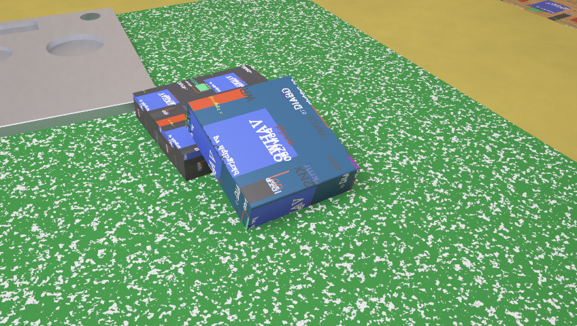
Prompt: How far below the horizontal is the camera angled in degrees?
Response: 35°

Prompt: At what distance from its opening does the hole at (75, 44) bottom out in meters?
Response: 0.006 metres

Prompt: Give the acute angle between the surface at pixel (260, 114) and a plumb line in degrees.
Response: 72°

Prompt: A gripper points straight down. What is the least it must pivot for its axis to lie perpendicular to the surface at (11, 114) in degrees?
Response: 0°

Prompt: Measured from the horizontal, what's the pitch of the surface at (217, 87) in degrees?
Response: 0°

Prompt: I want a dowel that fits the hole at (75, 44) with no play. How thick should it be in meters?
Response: 0.049 metres

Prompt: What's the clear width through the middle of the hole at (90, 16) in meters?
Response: 0.020 metres

